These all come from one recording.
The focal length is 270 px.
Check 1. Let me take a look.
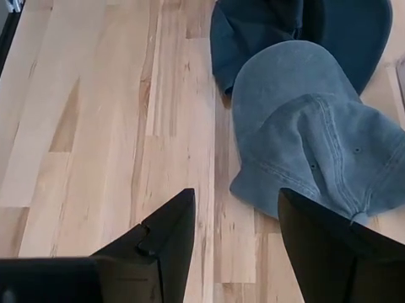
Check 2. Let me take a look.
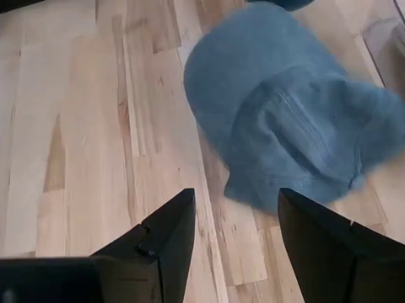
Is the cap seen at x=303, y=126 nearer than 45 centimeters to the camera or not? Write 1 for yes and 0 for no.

1

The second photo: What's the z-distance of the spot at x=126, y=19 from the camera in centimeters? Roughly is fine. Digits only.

44

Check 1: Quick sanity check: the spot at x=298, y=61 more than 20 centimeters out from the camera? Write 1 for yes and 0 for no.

1

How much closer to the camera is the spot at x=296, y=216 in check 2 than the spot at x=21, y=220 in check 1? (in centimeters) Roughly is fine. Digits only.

25

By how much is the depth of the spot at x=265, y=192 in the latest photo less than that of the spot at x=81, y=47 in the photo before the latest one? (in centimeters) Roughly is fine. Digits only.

15

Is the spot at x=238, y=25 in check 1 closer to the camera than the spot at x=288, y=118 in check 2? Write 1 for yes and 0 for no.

0

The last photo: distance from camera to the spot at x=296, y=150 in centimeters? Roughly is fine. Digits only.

26

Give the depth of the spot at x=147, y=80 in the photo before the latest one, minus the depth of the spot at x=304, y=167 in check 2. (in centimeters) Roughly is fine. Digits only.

12

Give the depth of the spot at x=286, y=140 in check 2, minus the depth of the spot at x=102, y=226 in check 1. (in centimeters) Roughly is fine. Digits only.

-5

